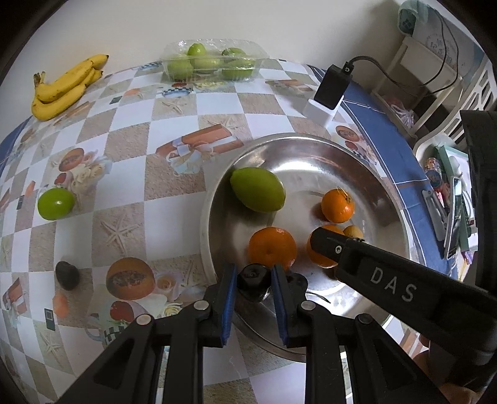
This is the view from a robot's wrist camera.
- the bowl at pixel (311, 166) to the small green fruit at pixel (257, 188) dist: 0.098 metres.
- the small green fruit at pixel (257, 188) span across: 0.046 metres.
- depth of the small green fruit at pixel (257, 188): 0.162 metres.
